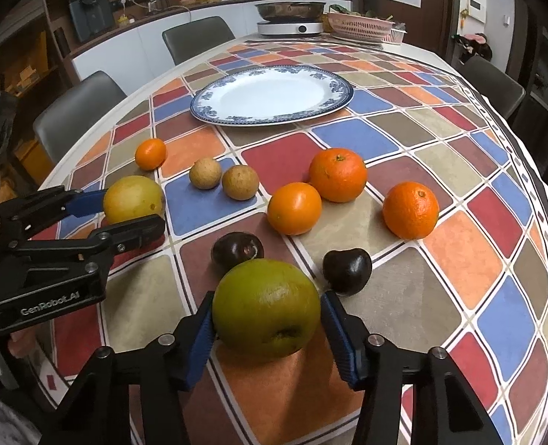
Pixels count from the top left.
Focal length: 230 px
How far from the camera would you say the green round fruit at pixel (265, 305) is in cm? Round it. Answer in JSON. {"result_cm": 8}
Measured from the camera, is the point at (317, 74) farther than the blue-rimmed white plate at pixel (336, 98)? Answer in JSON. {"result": true}
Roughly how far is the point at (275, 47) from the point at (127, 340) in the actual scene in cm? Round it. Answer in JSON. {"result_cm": 70}
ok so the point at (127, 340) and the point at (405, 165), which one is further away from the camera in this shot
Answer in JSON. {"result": "point at (405, 165)"}
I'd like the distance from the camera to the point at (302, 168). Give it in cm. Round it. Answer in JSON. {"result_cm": 19}
